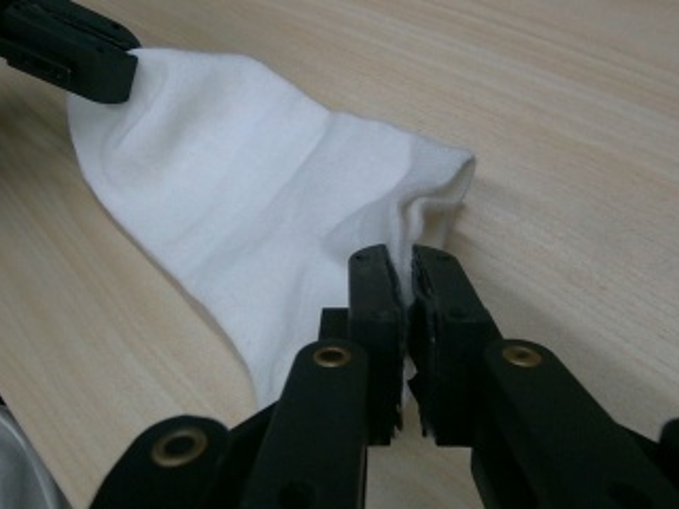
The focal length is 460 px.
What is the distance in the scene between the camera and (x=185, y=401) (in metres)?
0.149

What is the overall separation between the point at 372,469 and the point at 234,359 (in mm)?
54

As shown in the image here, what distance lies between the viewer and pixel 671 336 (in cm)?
11.7

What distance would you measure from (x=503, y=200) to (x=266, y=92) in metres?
0.098

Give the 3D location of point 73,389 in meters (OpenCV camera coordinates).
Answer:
(-0.093, 0.047, 0.163)

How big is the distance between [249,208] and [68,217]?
8.5 centimetres

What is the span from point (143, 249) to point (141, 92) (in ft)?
0.197

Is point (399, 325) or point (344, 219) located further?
point (344, 219)

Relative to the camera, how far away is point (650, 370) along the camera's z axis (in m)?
0.116

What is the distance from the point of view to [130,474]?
0.176 feet

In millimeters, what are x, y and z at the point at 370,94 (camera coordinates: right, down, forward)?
(12, -62, 178)

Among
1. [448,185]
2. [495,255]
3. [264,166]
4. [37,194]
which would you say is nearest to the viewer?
[448,185]

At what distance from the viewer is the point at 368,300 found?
81 mm

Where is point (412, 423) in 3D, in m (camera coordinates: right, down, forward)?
(0.020, 0.047, 0.127)

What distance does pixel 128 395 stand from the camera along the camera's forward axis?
156mm

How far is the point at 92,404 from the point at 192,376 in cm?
3.8

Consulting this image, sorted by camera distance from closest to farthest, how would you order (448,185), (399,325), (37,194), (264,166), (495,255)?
(399,325) → (448,185) → (495,255) → (264,166) → (37,194)

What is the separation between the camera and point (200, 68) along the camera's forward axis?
17.7 centimetres

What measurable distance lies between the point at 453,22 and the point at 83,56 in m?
0.138

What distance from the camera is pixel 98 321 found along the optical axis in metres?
0.172

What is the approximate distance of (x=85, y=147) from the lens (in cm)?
19.0

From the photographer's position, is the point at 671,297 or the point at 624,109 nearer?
the point at 671,297
